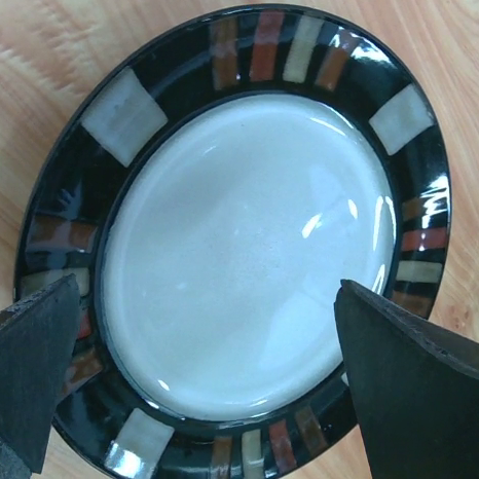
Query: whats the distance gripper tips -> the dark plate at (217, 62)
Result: 8.6 cm
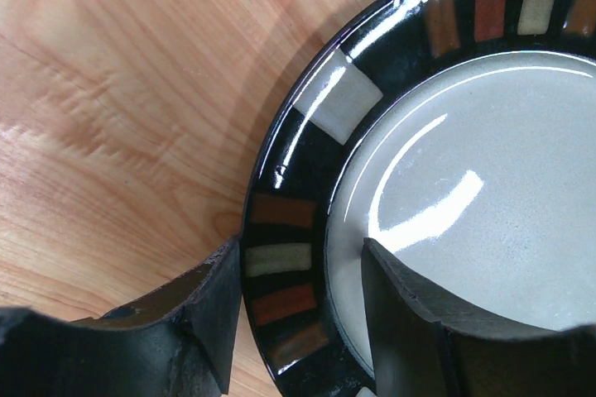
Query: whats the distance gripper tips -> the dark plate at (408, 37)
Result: 8.8 cm
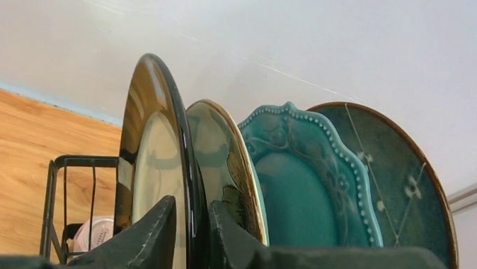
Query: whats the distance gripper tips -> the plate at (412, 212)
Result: 12.9 cm
